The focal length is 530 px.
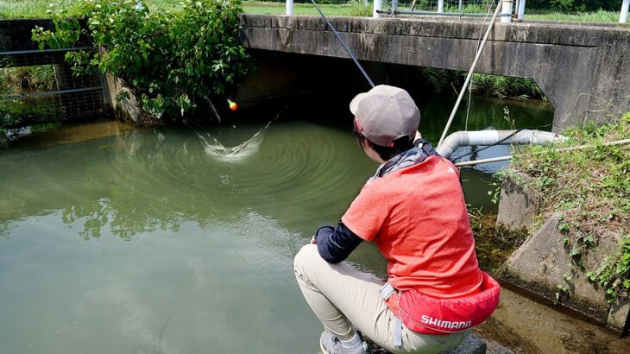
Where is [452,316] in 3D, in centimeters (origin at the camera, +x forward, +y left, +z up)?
(206, -54, -55)

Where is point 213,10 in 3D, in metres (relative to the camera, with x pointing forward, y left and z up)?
(8.51, 1.64, 2.69)

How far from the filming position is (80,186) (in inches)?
259

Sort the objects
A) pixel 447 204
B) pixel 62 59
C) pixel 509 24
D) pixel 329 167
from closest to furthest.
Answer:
1. pixel 447 204
2. pixel 509 24
3. pixel 329 167
4. pixel 62 59

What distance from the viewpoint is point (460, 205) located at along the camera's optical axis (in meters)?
2.08

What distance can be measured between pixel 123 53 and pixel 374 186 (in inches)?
287

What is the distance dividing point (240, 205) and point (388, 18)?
3.11 meters

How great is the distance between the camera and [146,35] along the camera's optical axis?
27.9 ft

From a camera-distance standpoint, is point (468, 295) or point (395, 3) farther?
point (395, 3)

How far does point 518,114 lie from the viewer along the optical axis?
427 inches

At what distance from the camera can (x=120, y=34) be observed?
8227 millimetres

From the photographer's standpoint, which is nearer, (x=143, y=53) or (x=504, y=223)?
(x=504, y=223)

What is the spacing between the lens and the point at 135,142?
8258 mm

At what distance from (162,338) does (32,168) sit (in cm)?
454

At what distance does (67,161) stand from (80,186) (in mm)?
1075

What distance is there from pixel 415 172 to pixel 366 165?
5383 mm

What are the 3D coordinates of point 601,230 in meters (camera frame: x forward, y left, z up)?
(3.74, -2.04, -0.38)

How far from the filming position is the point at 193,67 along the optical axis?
8703 millimetres

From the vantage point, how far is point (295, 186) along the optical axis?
6582 millimetres

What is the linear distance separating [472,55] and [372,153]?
4.07m

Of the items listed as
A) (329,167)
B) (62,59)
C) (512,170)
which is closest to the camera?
(512,170)

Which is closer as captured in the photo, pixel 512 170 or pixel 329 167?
pixel 512 170

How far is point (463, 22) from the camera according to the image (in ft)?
19.5
